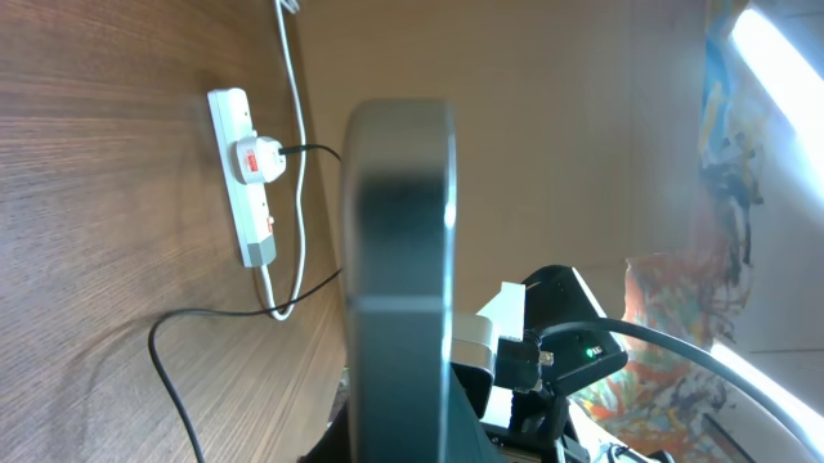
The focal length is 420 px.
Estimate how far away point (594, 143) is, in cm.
83.4
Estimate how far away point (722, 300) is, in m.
2.528
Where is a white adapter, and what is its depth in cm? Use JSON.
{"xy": [252, 162], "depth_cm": 44.1}
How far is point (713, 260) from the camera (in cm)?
246.6
